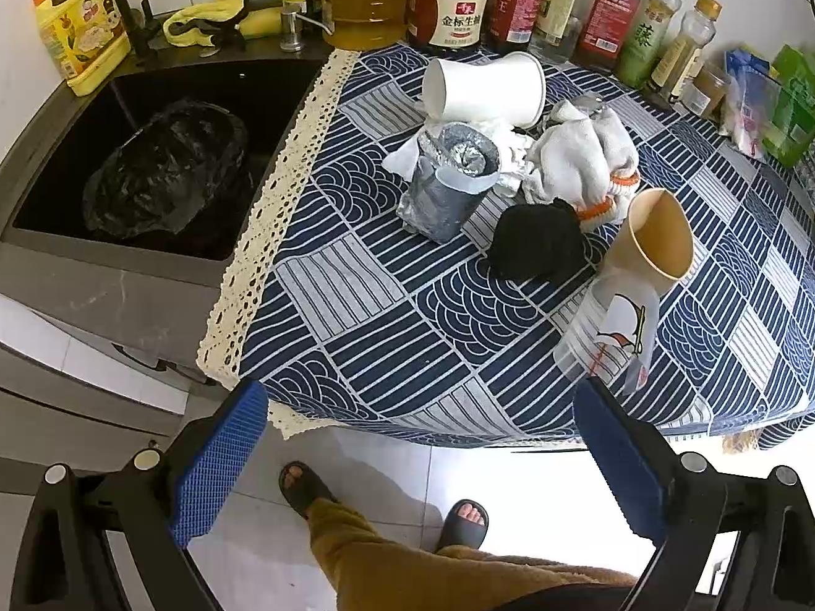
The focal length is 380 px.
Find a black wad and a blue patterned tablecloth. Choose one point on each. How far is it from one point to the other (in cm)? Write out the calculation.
Black wad: at (536, 240), depth ≈ 26.7 cm
Blue patterned tablecloth: at (397, 308), depth ≈ 27.7 cm
Offset across the image ≈ 11.2 cm
Depth offset = 27.7 − 26.7 = 1.0 cm
Straight-line distance = √(offset across the image² + depth offset²) = √(11.2² + 1.0²) = 11.2 cm
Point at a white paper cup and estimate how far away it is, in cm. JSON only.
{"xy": [483, 86], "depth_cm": 27.8}
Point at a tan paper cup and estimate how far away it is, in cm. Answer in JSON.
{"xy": [660, 234], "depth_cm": 25.9}
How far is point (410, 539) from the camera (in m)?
0.905
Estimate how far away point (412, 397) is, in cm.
24.9
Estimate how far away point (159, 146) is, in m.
0.464
